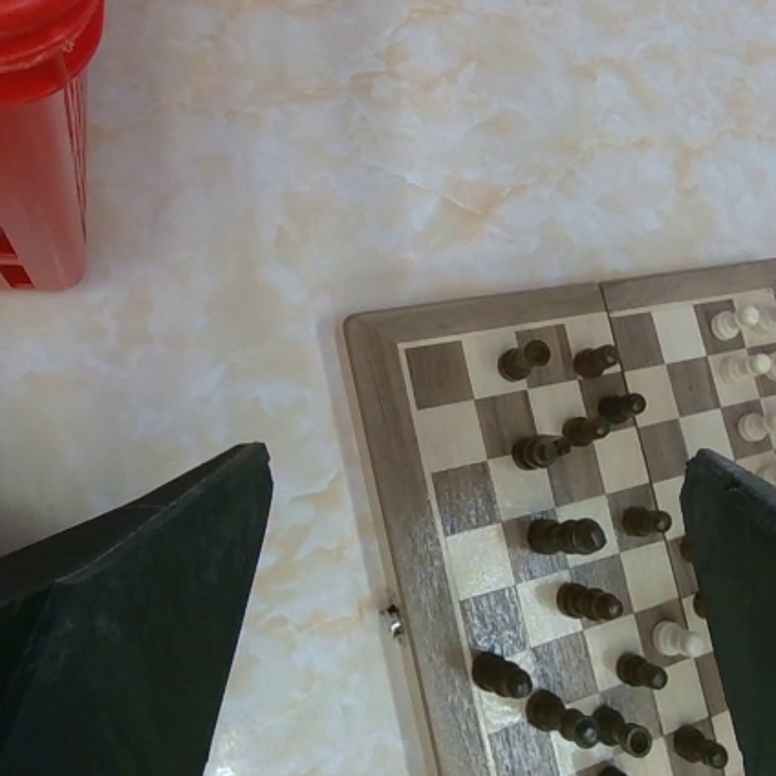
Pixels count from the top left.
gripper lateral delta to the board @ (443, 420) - left by 1.4 cm
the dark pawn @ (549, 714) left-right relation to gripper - right
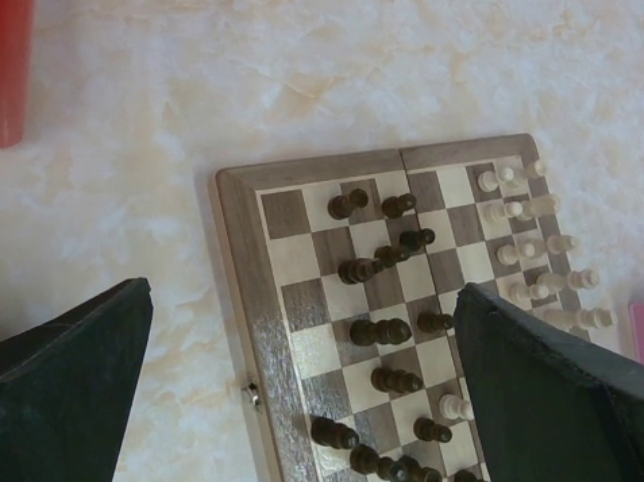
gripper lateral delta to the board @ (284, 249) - left by 1.0 cm
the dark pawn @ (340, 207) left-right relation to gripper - right
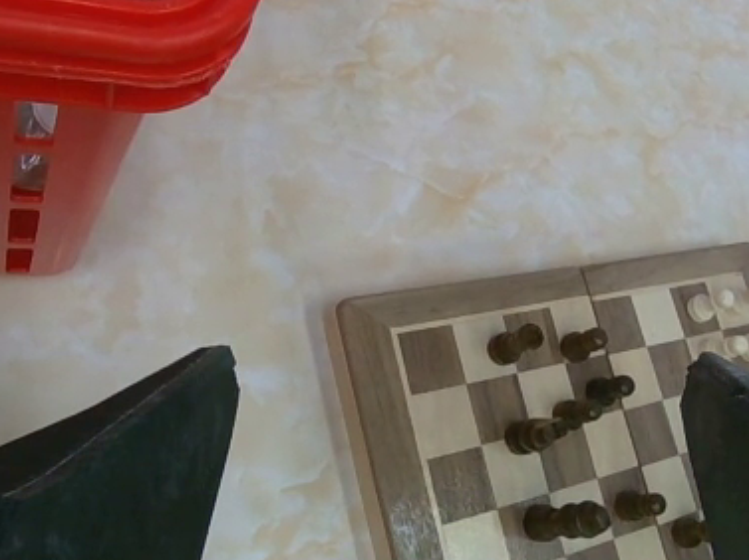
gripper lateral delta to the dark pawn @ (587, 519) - right by 5.8 cm
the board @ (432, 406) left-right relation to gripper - left
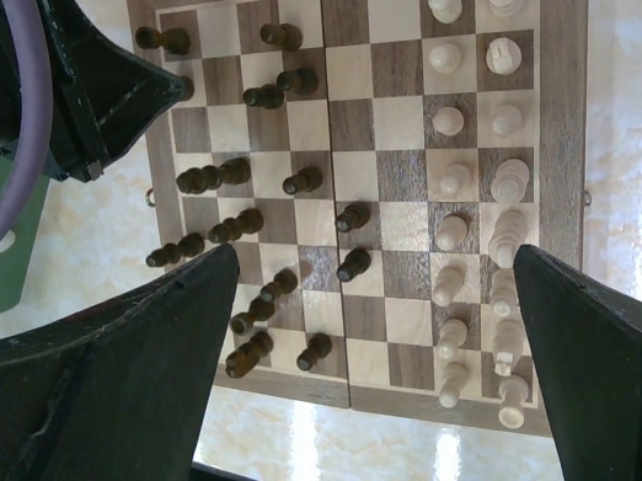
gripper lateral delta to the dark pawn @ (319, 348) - left by 4.1 cm
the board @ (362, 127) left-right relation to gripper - left
